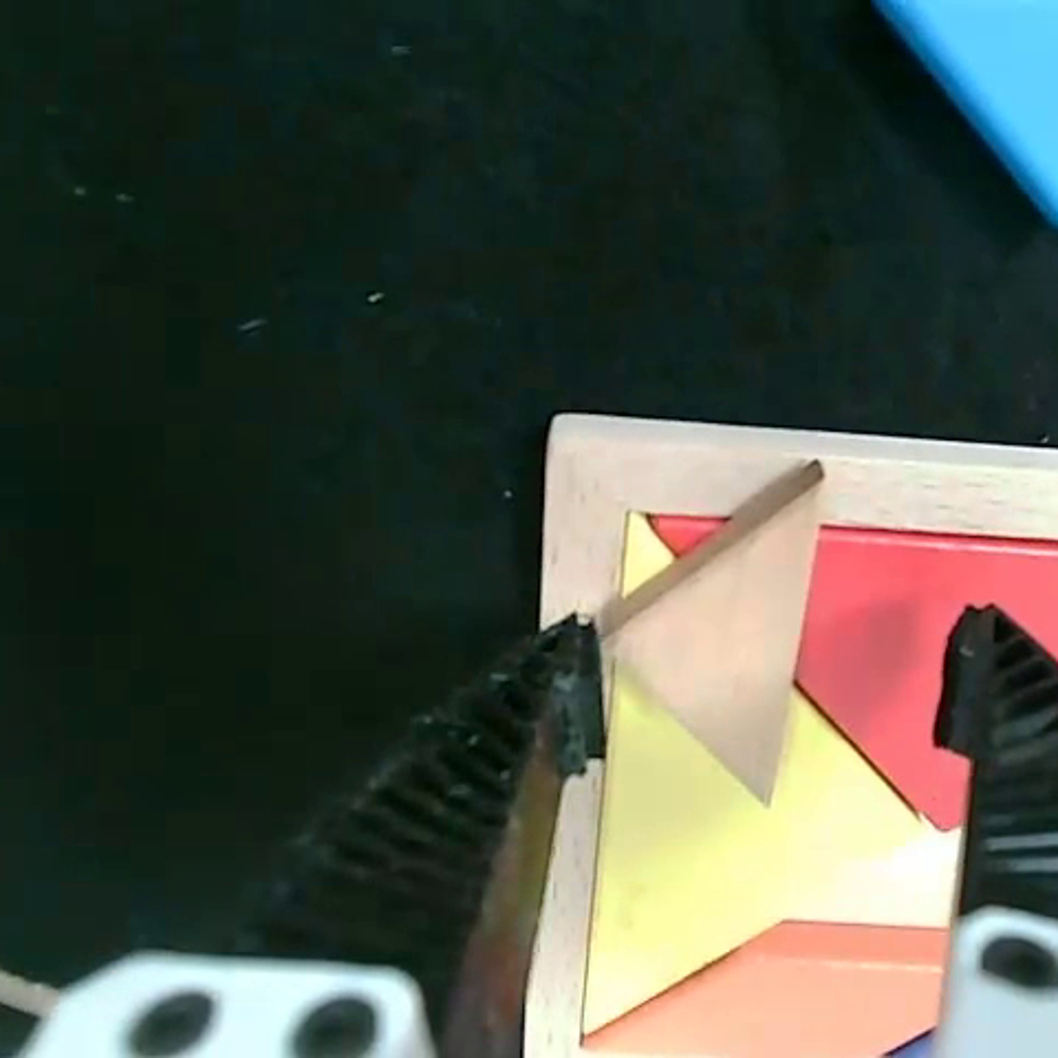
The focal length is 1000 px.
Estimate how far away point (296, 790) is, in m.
0.152
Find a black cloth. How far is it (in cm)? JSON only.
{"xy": [256, 221], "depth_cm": 11.7}
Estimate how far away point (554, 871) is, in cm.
15.6
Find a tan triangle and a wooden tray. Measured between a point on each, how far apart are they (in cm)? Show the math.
Tan triangle: at (728, 640), depth ≈ 13.6 cm
Wooden tray: at (574, 463), depth ≈ 12.5 cm
Offset in the image plane ≈ 3.1 cm
Depth offset = 13.6 - 12.5 = 1.1 cm
Distance = √(offset in the image plane² + depth offset²) = √(3.1² + 1.1²) = 3.3 cm
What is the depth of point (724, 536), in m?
0.130
